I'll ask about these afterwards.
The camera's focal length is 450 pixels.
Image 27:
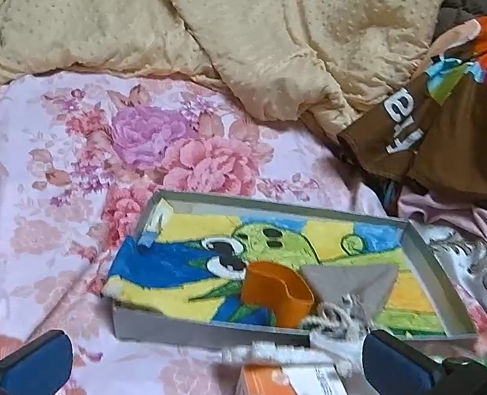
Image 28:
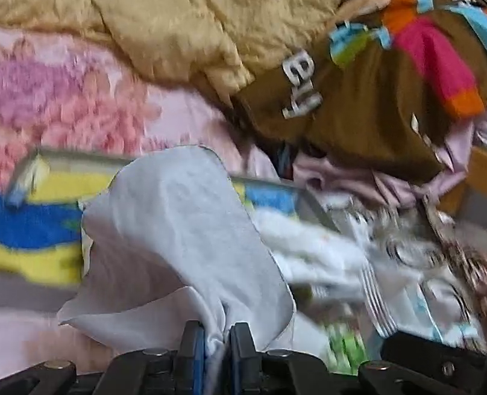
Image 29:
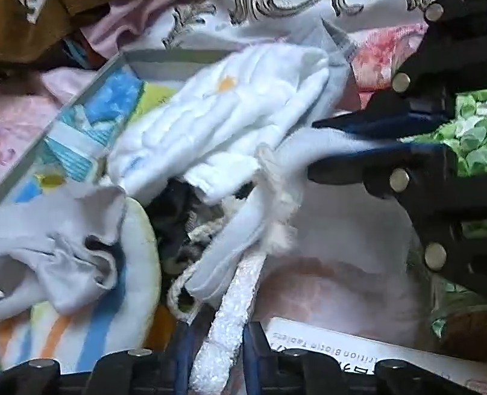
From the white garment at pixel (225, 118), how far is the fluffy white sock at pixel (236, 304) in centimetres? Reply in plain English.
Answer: The distance is about 9.4 centimetres.
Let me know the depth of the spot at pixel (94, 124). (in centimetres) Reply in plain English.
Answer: 40.2 centimetres from the camera.
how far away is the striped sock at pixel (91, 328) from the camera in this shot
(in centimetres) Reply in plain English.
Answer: Maybe 17.3 centimetres.
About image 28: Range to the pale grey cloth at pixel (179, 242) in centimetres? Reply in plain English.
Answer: It's about 16.3 centimetres away.
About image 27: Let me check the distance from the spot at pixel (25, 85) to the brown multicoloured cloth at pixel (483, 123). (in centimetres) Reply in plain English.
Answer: roughly 68.8 centimetres
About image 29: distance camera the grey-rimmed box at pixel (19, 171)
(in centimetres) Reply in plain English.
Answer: 37.6 centimetres or so.
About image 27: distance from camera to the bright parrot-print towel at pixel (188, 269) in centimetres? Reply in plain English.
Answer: Around 49.4 centimetres.
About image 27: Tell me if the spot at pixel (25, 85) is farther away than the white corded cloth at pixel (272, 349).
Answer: Yes.
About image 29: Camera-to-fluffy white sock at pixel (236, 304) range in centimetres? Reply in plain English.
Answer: Approximately 15.7 centimetres.
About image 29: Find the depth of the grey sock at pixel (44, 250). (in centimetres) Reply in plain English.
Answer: Approximately 19.5 centimetres.
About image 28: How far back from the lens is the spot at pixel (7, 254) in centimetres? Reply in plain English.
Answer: Approximately 32.6 centimetres.
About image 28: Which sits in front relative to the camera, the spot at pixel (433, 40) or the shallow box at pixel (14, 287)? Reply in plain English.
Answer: The shallow box at pixel (14, 287) sits closer.
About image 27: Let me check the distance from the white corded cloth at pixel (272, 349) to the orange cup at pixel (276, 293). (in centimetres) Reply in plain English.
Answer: The distance is about 8.7 centimetres.
